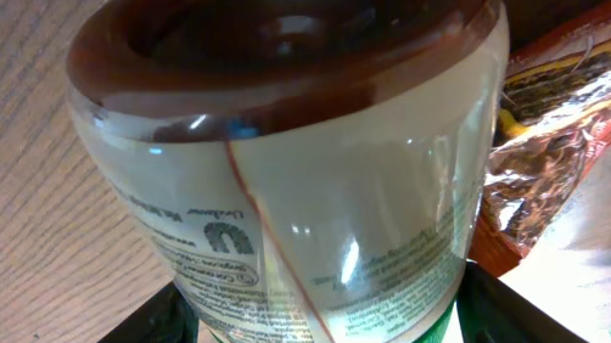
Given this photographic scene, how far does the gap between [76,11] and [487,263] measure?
0.406ft

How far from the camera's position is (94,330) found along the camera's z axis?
212 mm

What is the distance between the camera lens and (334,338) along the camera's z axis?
6.8cm

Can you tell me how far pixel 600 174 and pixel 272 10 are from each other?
0.123 metres

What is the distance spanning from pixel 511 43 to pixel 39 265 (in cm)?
19.7

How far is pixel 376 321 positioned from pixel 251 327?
21 millimetres

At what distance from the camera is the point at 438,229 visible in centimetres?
6.2

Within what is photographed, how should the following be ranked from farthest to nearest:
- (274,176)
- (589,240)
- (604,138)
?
(589,240)
(604,138)
(274,176)

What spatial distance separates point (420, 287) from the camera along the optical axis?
0.068m

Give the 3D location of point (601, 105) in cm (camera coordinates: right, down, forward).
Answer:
(6.5, -1.4, 8.3)

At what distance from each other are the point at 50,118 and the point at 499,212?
13.1 cm

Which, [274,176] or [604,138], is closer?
[274,176]

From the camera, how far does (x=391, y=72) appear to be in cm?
4.8

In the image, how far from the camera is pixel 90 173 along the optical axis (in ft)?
0.446

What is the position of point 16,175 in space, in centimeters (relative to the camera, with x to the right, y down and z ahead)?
(-9.8, 0.1, 13.7)

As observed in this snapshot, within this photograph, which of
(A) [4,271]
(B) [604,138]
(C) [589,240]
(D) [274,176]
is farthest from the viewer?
(A) [4,271]

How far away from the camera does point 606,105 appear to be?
8.3 centimetres

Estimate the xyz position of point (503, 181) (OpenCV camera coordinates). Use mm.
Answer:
(48, 3, 95)

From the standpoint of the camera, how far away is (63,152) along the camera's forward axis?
13.0 centimetres

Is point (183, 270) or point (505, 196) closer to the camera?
point (183, 270)

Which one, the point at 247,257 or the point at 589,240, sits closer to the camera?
the point at 247,257

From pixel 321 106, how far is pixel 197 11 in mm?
55

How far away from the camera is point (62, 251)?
165mm
